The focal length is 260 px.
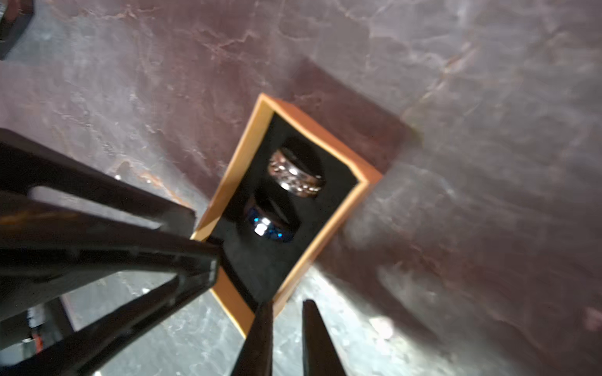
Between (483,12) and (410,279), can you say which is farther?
(410,279)

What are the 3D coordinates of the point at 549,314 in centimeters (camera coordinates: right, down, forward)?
(7.4, 3.5, 8.6)

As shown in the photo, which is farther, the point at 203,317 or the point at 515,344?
the point at 203,317

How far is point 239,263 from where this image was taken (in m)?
0.120

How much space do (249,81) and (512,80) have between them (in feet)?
0.326

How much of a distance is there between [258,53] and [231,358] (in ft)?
0.500

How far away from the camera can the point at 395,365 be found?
10.9 centimetres

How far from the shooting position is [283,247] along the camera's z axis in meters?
0.110

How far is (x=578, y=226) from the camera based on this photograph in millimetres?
80

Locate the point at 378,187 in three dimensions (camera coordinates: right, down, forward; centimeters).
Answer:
(2.9, -0.1, 10.3)

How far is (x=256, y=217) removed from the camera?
0.102 metres

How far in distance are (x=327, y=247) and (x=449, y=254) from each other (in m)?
0.044

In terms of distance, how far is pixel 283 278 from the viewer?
0.370 ft

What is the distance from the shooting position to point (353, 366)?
0.384 ft

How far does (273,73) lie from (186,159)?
72 millimetres

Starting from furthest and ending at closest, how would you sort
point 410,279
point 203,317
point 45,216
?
1. point 203,317
2. point 410,279
3. point 45,216

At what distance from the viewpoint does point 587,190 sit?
7.8 cm

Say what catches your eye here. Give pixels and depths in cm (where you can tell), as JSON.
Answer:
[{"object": "open tan box", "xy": [233, 184], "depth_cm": 11.1}, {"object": "silvery ring", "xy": [296, 174]}, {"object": "dark blue ring", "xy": [270, 223]}]
